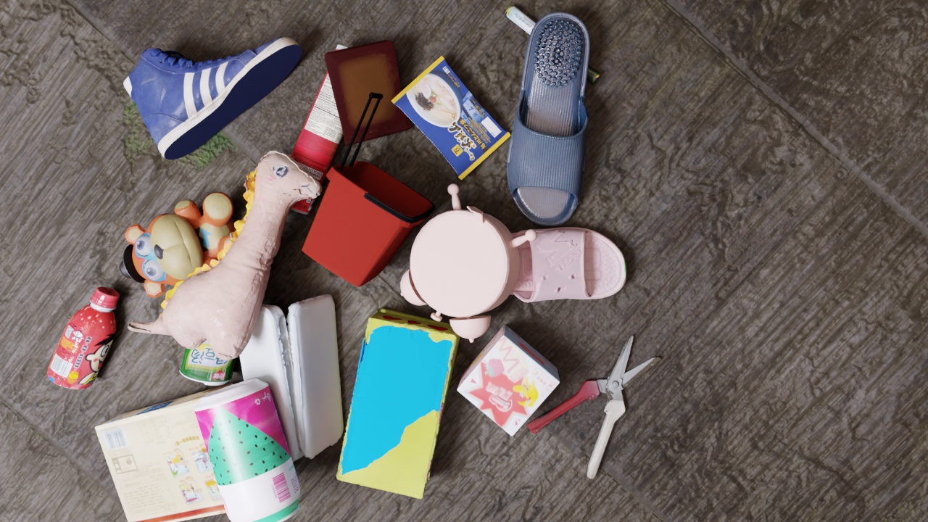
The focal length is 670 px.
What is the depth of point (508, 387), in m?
0.82
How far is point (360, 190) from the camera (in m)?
0.75
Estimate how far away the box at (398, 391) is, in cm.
87.2
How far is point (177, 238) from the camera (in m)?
0.83
